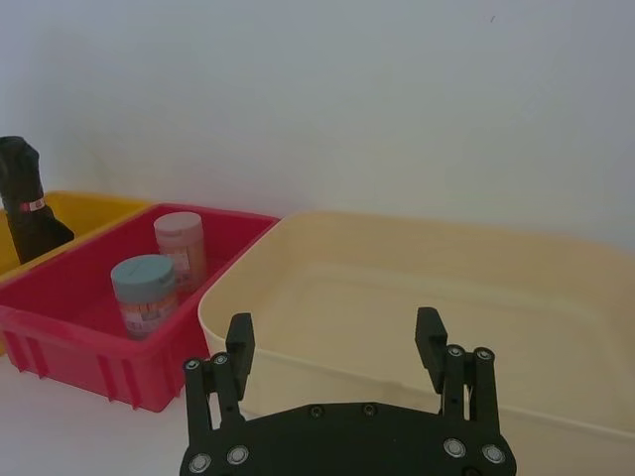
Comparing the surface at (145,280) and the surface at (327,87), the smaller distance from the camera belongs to the surface at (145,280).
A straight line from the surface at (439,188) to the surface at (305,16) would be 221 millimeters long.
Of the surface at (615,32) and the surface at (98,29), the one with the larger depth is the surface at (98,29).
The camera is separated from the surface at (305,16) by 382 millimeters.
